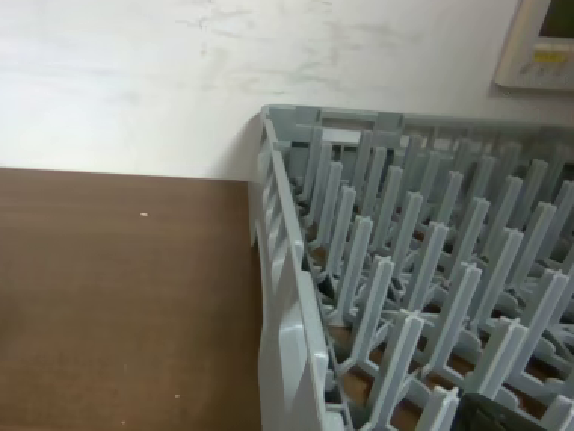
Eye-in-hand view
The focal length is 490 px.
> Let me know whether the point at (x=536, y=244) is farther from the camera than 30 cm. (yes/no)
yes
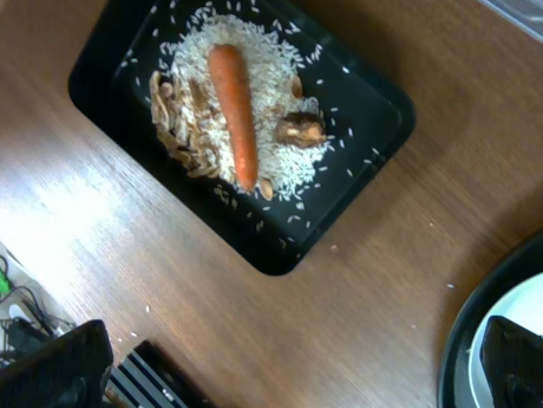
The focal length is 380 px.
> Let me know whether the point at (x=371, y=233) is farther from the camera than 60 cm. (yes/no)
no
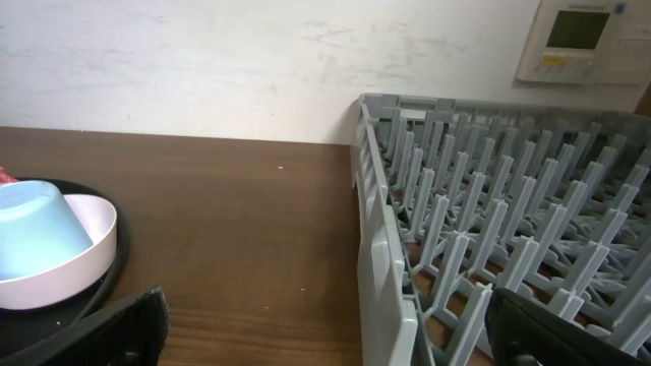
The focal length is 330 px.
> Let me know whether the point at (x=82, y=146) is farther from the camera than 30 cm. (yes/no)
yes
